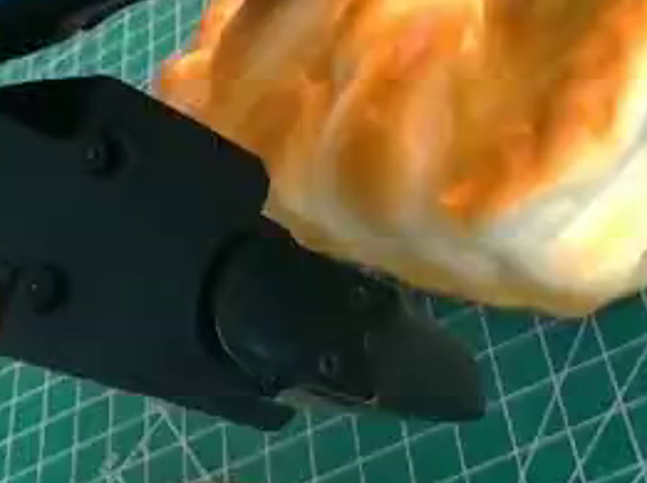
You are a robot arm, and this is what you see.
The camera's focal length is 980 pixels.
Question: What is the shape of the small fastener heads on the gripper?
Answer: Round

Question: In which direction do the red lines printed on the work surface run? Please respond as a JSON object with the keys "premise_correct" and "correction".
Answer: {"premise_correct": false, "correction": "The lines printed on the work surface are white, not red, and they run in several directions, forming a grid with some diagonals."}

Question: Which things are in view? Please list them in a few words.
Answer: Black gripper, golden-brown and cream bread-like item, green mat, dark object at upper left

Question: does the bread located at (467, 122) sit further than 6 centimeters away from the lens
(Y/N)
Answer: Y

